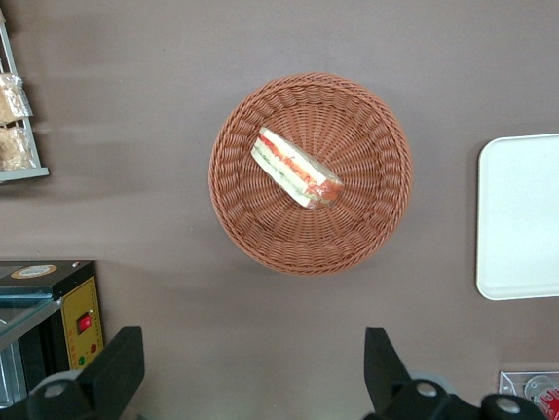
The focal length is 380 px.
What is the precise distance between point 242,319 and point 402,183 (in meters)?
0.351

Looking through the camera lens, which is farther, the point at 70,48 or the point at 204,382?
the point at 204,382

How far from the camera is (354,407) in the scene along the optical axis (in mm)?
677

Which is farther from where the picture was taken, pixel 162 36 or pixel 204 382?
pixel 204 382

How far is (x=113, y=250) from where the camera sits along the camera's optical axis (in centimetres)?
64.1

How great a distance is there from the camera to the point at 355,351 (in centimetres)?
65.6

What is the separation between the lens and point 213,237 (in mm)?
628

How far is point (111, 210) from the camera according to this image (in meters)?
0.627

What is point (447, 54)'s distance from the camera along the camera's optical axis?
55.9 centimetres

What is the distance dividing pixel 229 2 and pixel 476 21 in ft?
1.198

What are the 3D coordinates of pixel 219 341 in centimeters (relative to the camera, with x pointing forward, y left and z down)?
(66.4, 10.5, 23.1)

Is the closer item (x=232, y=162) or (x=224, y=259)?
(x=232, y=162)

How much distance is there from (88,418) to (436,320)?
0.650 m

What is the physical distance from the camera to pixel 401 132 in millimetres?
527

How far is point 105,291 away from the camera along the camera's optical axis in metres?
0.655

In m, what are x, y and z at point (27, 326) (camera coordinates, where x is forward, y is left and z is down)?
(0.490, 0.326, 0.151)

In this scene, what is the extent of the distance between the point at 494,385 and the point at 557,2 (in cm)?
62.1

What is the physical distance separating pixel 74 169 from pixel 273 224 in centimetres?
33.6

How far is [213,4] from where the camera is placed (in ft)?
1.839

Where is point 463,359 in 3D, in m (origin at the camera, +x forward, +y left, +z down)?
(0.650, -0.321, 0.261)

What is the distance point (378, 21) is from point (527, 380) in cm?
64.9
